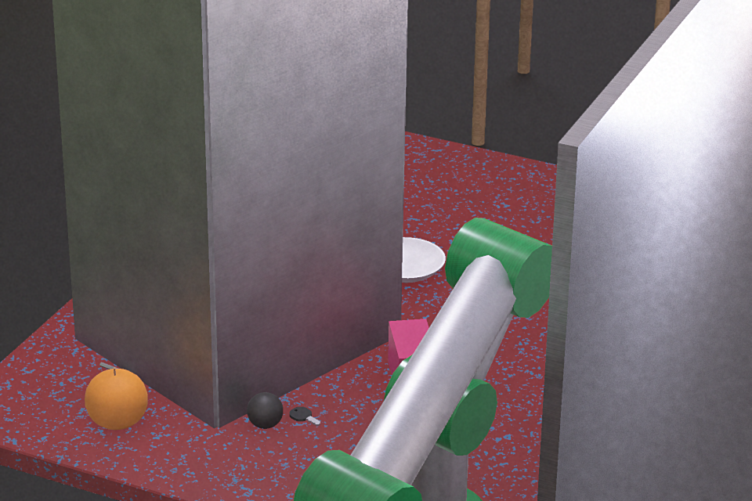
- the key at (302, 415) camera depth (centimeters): 273
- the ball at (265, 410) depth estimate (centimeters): 269
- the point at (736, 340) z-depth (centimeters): 301
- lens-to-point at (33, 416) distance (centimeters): 273
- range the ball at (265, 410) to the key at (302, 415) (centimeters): 6
